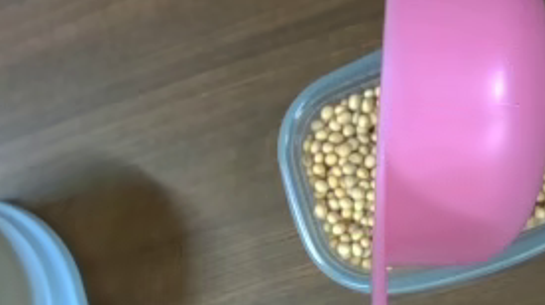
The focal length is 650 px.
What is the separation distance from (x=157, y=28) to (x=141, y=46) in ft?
0.052

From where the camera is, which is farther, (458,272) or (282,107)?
(282,107)

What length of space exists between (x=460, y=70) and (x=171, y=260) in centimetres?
34.7

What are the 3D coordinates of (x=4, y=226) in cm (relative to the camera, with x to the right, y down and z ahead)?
(-15.8, 4.6, 41.7)

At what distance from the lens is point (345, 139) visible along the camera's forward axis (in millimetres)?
334

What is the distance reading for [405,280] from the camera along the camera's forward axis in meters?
0.307

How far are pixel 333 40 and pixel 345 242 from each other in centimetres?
14.7

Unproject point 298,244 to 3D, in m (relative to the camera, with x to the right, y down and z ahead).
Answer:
(0.017, 0.057, 0.400)

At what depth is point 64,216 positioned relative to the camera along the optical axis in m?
0.452

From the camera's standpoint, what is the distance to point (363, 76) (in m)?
0.330

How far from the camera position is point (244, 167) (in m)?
0.418

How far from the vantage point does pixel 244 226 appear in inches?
16.23

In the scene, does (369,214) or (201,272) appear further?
(201,272)

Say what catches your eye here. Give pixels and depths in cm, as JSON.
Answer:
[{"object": "pink scoop", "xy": [464, 100], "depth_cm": 10.0}]

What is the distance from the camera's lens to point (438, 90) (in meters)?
0.100

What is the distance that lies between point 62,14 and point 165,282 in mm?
198

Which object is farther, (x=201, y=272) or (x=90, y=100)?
(x=90, y=100)

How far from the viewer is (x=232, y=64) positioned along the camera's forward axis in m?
0.432
